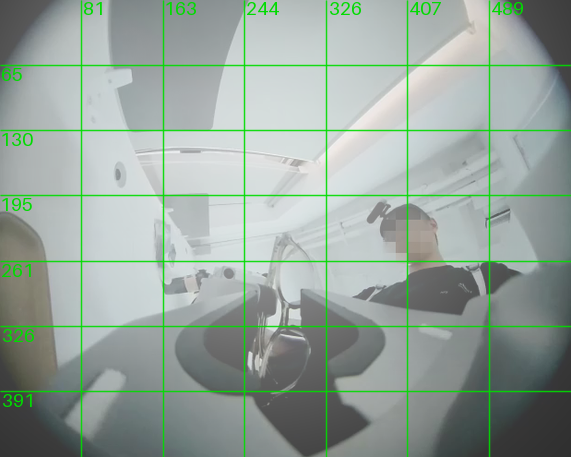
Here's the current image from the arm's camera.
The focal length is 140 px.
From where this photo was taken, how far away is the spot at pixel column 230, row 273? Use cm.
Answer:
approx. 20.7 centimetres
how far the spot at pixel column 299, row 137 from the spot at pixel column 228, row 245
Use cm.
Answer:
approx. 236.0 centimetres
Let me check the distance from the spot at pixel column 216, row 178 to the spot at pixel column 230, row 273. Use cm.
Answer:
approx. 94.2 centimetres
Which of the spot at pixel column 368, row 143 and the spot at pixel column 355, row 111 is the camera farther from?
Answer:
the spot at pixel column 368, row 143
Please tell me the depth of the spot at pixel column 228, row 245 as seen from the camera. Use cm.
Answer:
approx. 255.4 centimetres
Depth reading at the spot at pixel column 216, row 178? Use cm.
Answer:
approx. 92.6 centimetres
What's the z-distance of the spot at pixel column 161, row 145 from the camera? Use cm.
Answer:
approx. 43.9 centimetres
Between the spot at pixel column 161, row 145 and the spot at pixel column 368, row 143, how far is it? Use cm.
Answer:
approx. 105.5 centimetres
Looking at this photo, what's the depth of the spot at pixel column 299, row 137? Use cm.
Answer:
approx. 68.8 centimetres
